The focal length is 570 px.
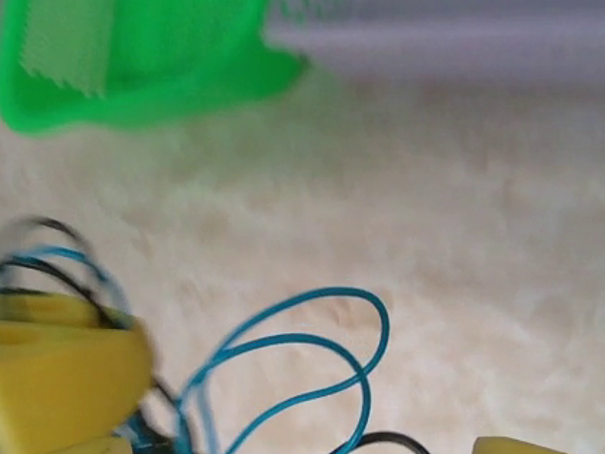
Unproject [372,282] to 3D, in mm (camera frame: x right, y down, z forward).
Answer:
(43, 34, 342)

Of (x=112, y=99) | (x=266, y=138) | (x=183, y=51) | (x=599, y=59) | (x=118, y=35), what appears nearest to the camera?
(x=599, y=59)

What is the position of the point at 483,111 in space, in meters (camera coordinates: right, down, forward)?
(0.105, -0.067, 0.329)

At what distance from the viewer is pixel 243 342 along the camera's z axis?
1.255ft

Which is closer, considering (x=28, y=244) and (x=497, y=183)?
(x=497, y=183)

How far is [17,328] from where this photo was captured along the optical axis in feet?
0.410

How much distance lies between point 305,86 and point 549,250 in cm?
20.1

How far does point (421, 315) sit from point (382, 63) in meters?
0.148

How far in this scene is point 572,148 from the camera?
29.9 cm

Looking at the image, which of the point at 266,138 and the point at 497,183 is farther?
the point at 266,138

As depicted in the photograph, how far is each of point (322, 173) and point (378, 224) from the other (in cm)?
5.7

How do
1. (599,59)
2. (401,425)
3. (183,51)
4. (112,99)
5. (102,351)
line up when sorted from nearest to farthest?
(102,351) < (599,59) < (401,425) < (112,99) < (183,51)

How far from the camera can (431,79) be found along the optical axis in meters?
0.350

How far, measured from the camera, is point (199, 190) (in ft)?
1.432

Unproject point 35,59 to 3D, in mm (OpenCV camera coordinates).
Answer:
(-217, -136, 460)

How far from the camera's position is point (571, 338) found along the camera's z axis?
10.96 inches

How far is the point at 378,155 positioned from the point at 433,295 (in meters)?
0.096

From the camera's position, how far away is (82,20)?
0.496 metres

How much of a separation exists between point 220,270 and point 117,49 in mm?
243

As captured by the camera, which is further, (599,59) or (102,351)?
(599,59)

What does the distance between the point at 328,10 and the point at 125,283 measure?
0.260 meters

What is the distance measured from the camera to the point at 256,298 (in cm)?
38.5

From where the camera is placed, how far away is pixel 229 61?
318 millimetres
